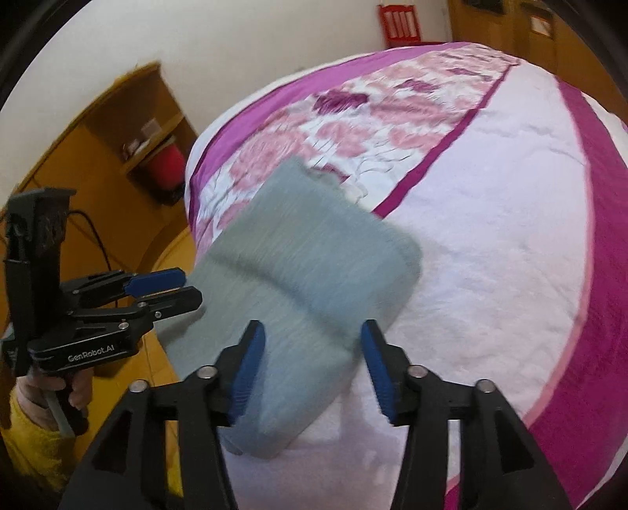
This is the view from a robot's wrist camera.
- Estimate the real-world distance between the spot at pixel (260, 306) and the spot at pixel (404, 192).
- Roughly 0.162 meters
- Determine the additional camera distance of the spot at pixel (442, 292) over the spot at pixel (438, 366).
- Roughly 0.026 meters
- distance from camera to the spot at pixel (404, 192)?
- Roughly 0.209 meters
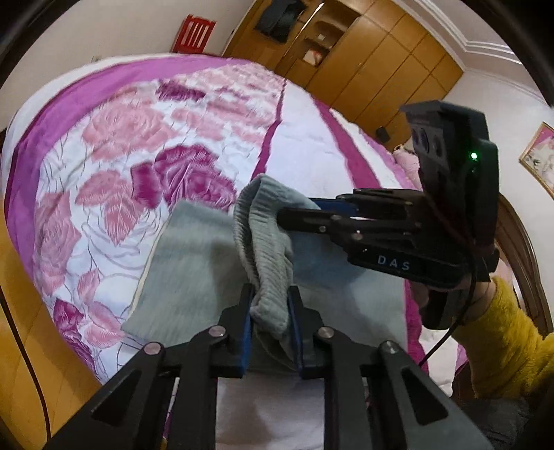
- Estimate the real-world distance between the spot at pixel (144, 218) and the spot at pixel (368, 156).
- Roughly 0.892 meters
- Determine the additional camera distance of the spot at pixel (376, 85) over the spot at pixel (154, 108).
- Roughly 1.798 meters
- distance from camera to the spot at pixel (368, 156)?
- Roughly 0.797 meters
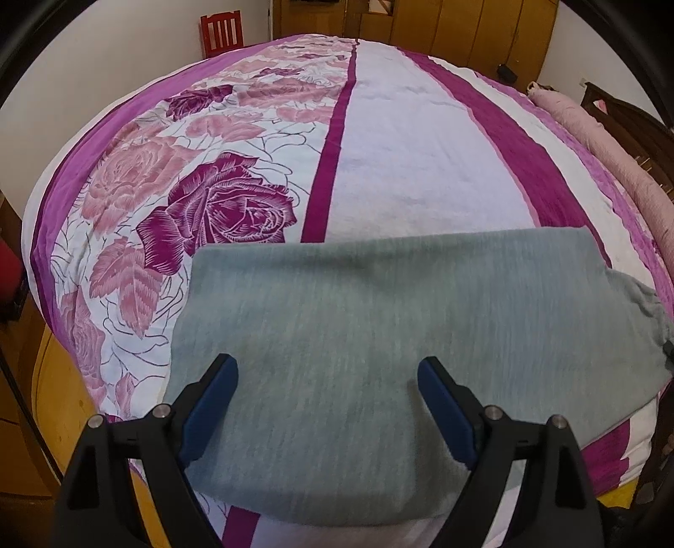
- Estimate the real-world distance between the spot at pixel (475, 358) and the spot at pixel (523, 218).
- Roughly 0.159 meters
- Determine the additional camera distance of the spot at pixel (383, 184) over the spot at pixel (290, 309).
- Roughly 0.048 meters
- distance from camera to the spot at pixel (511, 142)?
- Roughly 0.286 meters
